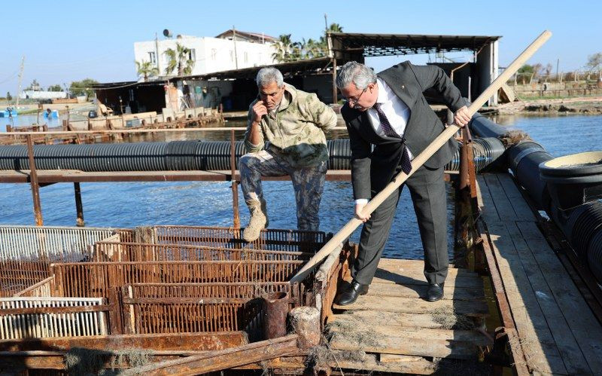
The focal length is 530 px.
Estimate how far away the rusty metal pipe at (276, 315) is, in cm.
392.6
